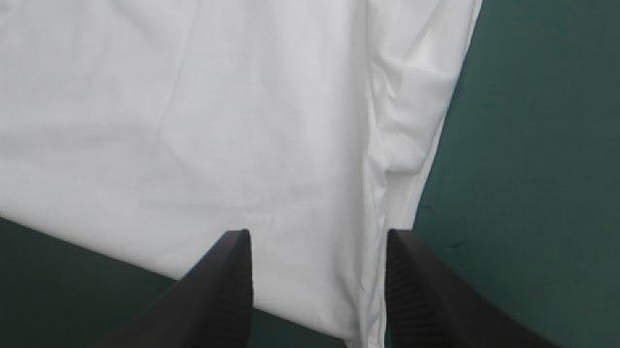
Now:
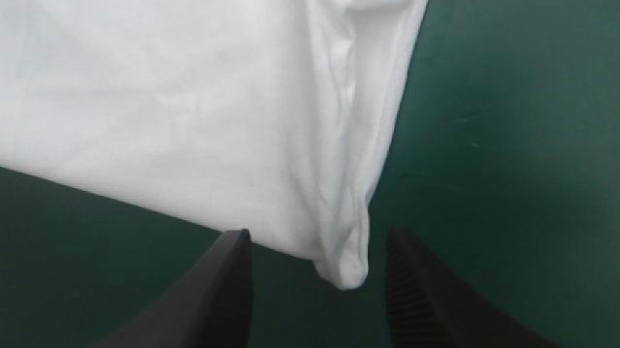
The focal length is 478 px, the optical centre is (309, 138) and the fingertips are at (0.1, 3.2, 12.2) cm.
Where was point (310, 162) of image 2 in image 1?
[353, 265]
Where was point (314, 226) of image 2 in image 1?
[354, 311]
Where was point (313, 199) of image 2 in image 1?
[355, 290]
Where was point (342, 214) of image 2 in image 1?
[373, 303]
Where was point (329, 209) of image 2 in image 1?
[367, 297]
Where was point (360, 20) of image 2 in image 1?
[390, 178]
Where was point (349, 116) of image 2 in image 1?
[381, 236]
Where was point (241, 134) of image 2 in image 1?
[302, 244]
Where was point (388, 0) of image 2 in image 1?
[408, 168]
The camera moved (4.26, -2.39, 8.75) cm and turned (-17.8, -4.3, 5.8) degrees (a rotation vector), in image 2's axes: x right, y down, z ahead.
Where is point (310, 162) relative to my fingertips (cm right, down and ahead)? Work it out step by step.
Match in image 1: (353, 265)
Lens distortion: small
Without the rotation = (353, 265) rotated by (17.8, 4.3, -5.8) degrees = (393, 108)
Parallax in x = 393 - 310 = 83 px
Pixels from centre = 393 - 309 = 84 px
Depth = (focal length * move right - pixels from centre * move ahead) / parallax = (478 * 4.26 - 84 * 8.75) / 83 = (2036.28 - 735) / 83 = 1301.28 / 83 = 15.7 cm
Right of the camera = (x - centre x) * depth / focal length = (310 - 309) * 15.7 / 478 = 0.0 cm
Down from the camera = (y - centre y) * depth / focal length = (162 - 138) * 15.7 / 478 = 0.8 cm
From the fingertips = (right, down, depth) - fingertips = (0.0, 0.8, 15.7) - (0.1, 3.2, 12.2) = (-0.1, -2.4, 3.5) cm
Would the fingertips close on that exact spot? no
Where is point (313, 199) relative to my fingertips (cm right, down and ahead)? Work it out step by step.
Match in image 1: (355, 290)
Lens distortion: small
Without the rotation = (355, 290) rotated by (17.8, 4.3, -5.8) degrees = (396, 131)
Parallax in x = 396 - 313 = 83 px
Pixels from centre = 396 - 309 = 87 px
Depth = (focal length * move right - pixels from centre * move ahead) / parallax = (478 * 4.26 - 87 * 8.75) / 83 = (2036.28 - 761.25) / 83 = 1275.03 / 83 = 15.4 cm
Right of the camera = (x - centre x) * depth / focal length = (313 - 309) * 15.4 / 478 = 0.1 cm
Down from the camera = (y - centre y) * depth / focal length = (199 - 138) * 15.4 / 478 = 2.0 cm
From the fingertips = (right, down, depth) - fingertips = (0.1, 2.0, 15.4) - (0.1, 3.2, 12.2) = (0.0, -1.2, 3.2) cm
Would the fingertips close on that exact spot? no
